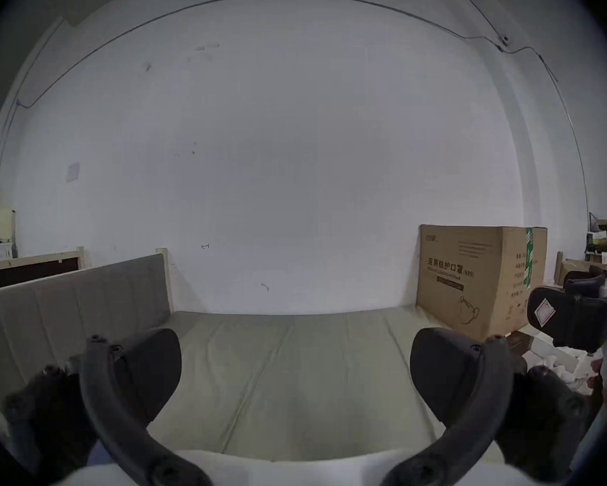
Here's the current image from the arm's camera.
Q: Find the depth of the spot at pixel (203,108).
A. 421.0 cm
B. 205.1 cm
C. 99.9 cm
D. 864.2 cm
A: C.
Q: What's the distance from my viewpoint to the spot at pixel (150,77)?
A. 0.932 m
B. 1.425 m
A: A.
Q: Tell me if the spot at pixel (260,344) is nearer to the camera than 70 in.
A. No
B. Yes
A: B.
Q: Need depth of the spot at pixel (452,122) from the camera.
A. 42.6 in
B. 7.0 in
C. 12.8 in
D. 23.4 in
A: A.
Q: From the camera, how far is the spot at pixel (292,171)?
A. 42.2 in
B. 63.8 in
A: A.
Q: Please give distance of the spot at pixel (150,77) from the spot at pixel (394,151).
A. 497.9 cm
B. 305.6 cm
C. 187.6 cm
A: C.
